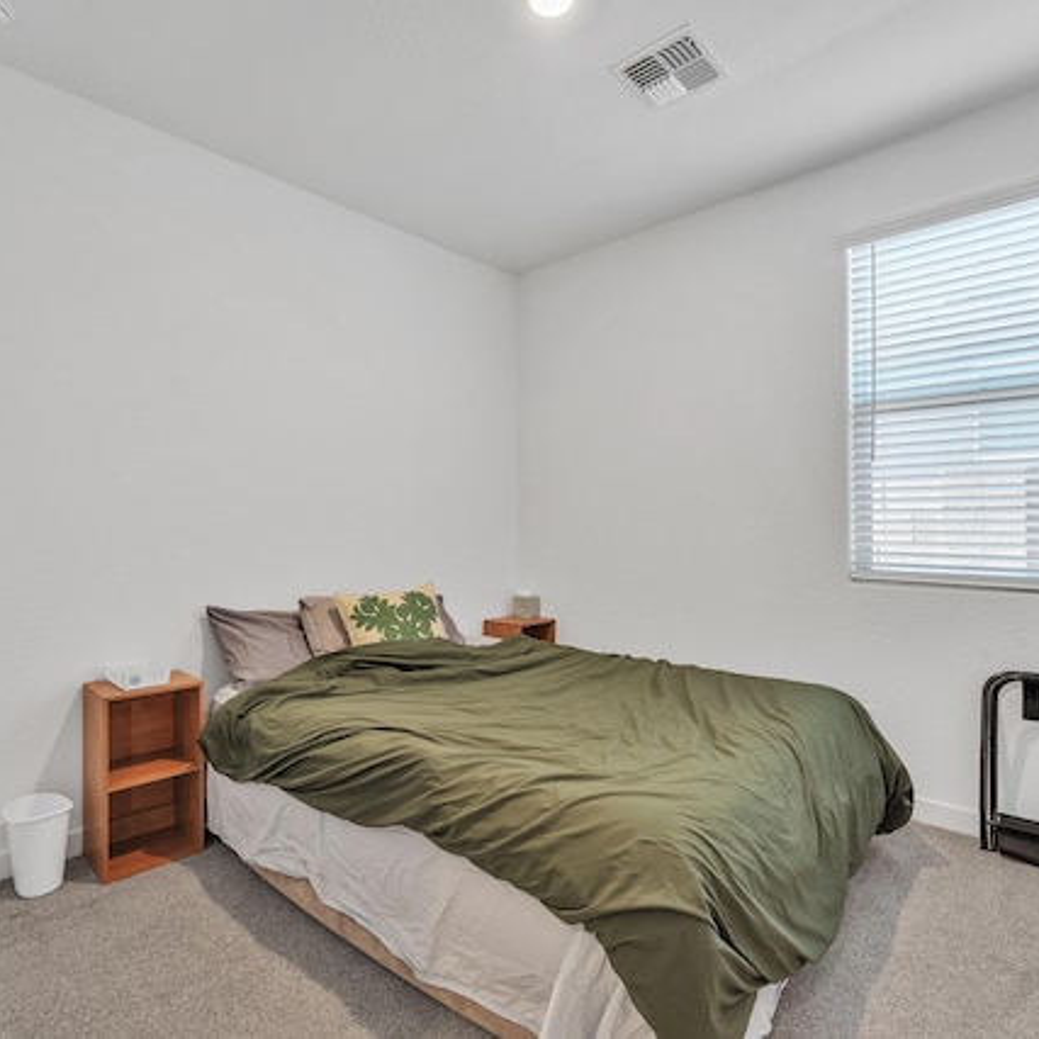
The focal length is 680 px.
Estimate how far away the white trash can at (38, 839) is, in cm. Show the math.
Endpoints: (36, 792), (36, 898)
Physical size ≈ 34.7 cm
Apparent size = 898 - 792 = 106 px
Depth = focal length * physical size / apparent size = 680 * 34.7 / 106 = 222.6 cm
